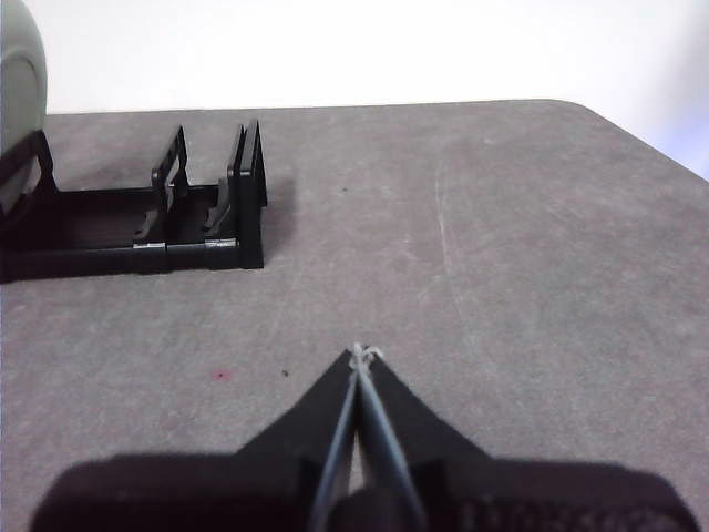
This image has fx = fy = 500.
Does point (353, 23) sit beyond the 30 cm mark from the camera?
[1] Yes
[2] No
[1]
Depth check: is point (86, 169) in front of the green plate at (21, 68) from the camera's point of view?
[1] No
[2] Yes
[1]
